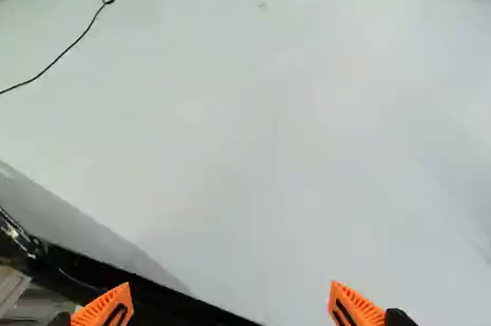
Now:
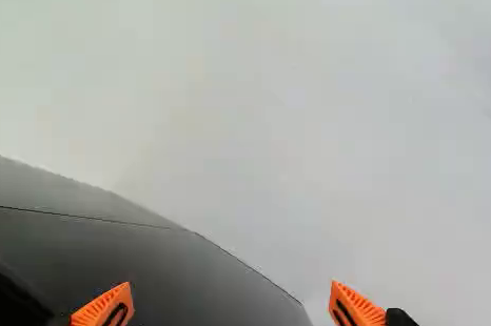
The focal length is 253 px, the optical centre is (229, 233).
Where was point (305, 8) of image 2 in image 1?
[328, 136]
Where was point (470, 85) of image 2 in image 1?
[459, 221]
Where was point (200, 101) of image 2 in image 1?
[231, 185]
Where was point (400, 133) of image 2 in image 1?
[399, 248]
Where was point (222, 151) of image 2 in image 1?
[242, 231]
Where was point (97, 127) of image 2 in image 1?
[137, 186]
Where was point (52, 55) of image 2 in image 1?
[116, 122]
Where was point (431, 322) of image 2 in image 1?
out of view
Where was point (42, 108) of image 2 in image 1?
[94, 160]
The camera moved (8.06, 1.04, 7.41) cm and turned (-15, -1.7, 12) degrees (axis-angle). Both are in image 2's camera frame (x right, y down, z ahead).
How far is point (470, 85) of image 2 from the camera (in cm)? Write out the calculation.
Same point in image 1: (459, 221)
Lens distortion: too large to triangulate
Depth ≈ 86.9 cm
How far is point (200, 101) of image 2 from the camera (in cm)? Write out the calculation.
Same point in image 1: (231, 185)
Lens distortion: small
Without the rotation = (231, 185) rotated by (15, 1.7, -12) degrees = (221, 111)
Shift in x = 221 − 200 = 21 px
Pixels from centre = 221 − 229 = -8 px
Depth = (focal length × move right − pixels from centre × move ahead) ÷ shift = (253 × 8.06 − (-8) × 7.41) ÷ 21 = (2039.18 − (-59.28)) ÷ 21 = 2098.46 ÷ 21 = 99.9 cm
